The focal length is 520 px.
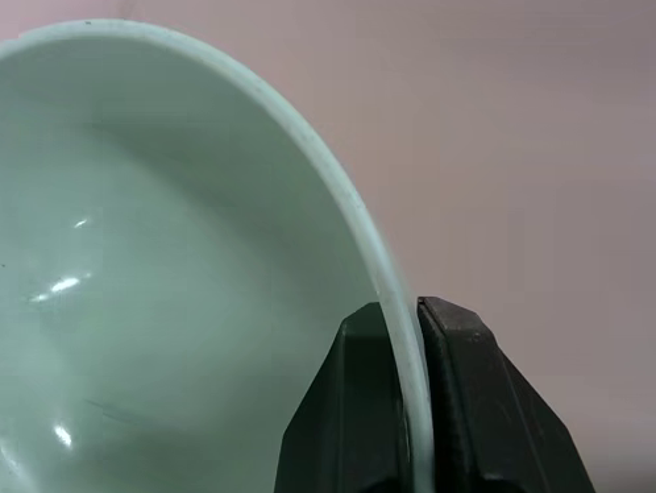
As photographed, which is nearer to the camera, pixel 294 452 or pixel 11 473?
pixel 294 452

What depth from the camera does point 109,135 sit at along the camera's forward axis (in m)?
0.112

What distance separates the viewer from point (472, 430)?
0.193 feet

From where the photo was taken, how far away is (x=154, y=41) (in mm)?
80

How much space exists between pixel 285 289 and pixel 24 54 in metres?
0.064

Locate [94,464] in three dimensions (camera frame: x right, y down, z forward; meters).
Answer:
(-0.062, 0.058, 0.136)

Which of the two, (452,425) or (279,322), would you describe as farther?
(279,322)

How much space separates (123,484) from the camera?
0.134 m

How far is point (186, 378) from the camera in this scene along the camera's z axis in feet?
0.423

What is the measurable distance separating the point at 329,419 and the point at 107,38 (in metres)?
0.066

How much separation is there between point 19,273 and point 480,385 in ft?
0.396

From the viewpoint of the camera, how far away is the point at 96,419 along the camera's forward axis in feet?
0.450

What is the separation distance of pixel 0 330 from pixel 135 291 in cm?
3.9

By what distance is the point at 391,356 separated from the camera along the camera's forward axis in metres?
0.070

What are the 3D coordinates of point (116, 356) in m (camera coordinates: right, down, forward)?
(-0.055, 0.029, 0.135)

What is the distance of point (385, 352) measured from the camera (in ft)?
0.229

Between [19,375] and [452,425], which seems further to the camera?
[19,375]

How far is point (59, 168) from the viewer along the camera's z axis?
12.1cm

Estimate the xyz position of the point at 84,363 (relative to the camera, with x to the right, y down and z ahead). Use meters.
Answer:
(-0.064, 0.031, 0.138)

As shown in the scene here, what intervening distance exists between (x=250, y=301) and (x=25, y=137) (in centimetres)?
5.9
